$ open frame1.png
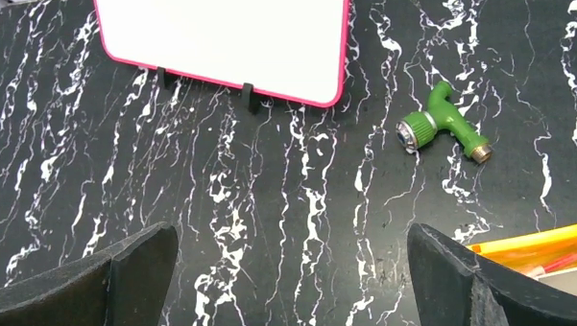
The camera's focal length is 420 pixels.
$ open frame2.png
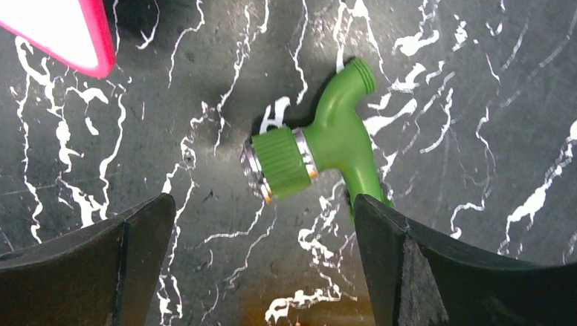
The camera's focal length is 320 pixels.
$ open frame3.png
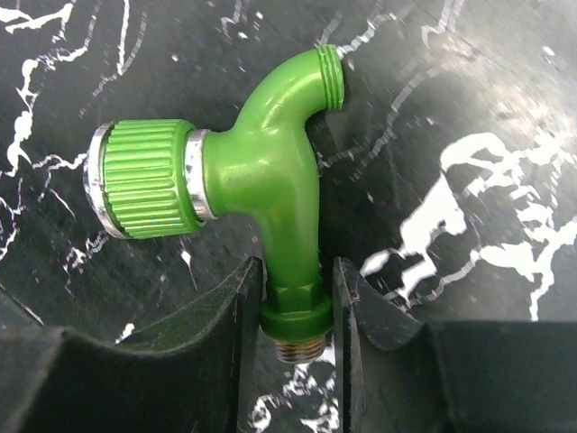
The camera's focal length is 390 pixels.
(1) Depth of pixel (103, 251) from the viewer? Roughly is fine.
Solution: Pixel (103, 251) is at a depth of 19 centimeters.
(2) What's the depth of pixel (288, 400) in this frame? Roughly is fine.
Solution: The range from the camera to pixel (288, 400) is 18 centimeters.
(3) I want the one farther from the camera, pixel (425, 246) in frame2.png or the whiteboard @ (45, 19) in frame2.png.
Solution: Of pixel (425, 246) in frame2.png and the whiteboard @ (45, 19) in frame2.png, the one sitting further away is the whiteboard @ (45, 19) in frame2.png.
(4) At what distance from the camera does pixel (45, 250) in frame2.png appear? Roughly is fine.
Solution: Measured from the camera, pixel (45, 250) in frame2.png is 8 centimeters away.
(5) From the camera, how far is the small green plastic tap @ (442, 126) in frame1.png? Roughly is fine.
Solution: The range from the camera to the small green plastic tap @ (442, 126) in frame1.png is 46 centimeters.
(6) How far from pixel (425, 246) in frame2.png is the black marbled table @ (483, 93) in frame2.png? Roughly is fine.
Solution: Measured point to point, the black marbled table @ (483, 93) in frame2.png and pixel (425, 246) in frame2.png are 14 centimeters apart.
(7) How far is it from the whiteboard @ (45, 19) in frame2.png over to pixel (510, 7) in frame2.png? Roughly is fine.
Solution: In the real scene, the whiteboard @ (45, 19) in frame2.png and pixel (510, 7) in frame2.png are separated by 21 centimeters, point to point.
